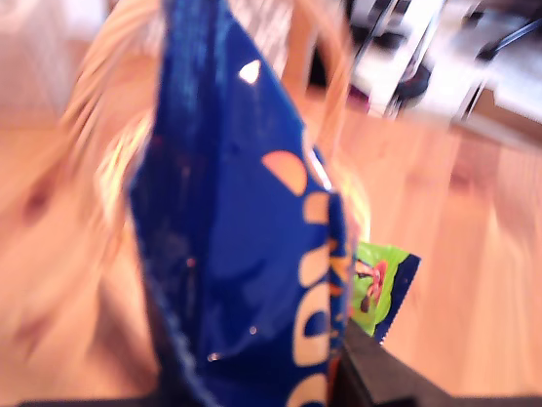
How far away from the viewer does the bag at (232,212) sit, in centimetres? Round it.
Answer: ~7 cm
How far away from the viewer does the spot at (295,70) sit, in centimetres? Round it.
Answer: ~61 cm
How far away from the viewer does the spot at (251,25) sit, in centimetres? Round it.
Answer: ~60 cm
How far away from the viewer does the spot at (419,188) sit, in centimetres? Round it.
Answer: ~48 cm
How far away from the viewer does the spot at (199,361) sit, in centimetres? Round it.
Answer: ~7 cm
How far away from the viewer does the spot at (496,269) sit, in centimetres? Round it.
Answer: ~41 cm
